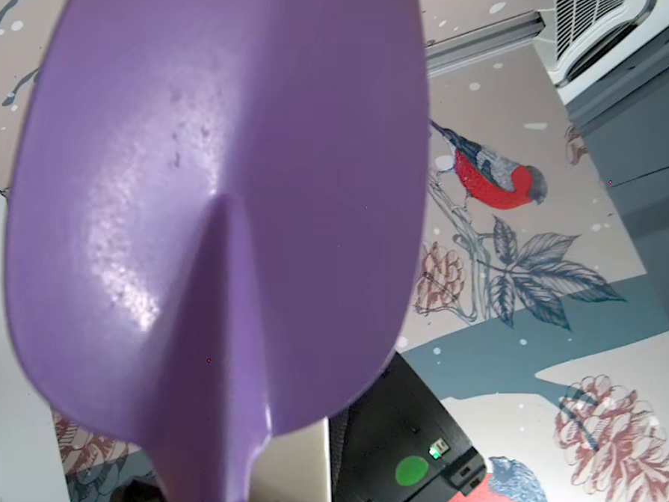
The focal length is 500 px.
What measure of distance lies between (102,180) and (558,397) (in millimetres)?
911

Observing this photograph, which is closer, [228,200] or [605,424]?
[228,200]

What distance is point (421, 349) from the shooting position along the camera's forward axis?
2.790ft

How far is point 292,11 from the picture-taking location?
65mm

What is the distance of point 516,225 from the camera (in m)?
0.91

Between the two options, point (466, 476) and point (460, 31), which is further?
point (460, 31)

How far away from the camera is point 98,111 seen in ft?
0.18

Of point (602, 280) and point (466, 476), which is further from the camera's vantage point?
point (602, 280)

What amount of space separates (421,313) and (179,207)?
0.81 metres

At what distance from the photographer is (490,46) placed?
3.097 feet

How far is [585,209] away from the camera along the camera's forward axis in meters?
0.93

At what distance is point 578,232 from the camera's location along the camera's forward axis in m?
0.92

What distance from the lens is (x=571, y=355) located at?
2.908 ft

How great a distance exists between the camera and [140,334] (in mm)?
71

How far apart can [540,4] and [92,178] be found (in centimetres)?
103.3

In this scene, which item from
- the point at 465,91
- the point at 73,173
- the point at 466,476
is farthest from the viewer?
the point at 465,91

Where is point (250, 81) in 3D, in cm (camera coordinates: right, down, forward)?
(-1.1, -2.1, 6.5)

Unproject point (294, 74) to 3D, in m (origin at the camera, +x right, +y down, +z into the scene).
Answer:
(-0.006, -0.022, 0.068)

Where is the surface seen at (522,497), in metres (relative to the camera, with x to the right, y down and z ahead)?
(0.261, 0.341, 0.839)

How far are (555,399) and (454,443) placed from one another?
725 mm

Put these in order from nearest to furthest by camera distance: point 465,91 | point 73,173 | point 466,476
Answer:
point 73,173
point 466,476
point 465,91

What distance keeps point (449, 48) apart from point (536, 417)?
1.867ft

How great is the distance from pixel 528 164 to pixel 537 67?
0.17 m
